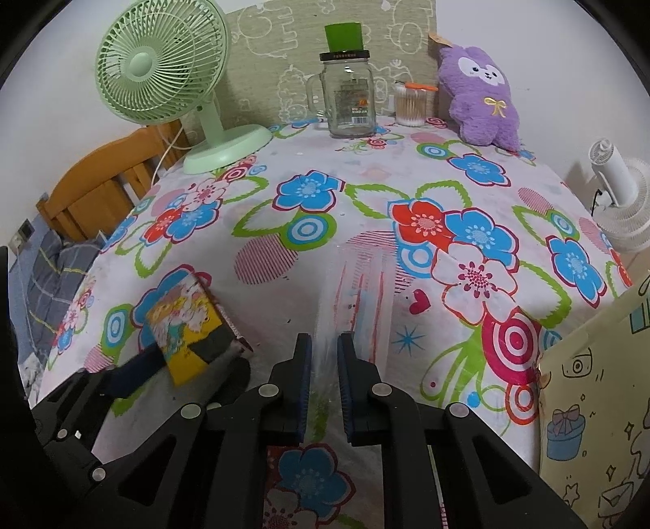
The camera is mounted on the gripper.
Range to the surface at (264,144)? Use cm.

36.7

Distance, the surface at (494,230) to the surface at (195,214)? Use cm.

31.3

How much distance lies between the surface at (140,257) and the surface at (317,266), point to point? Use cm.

21.0

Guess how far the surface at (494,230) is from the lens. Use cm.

18.1

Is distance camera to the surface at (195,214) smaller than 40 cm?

Yep.

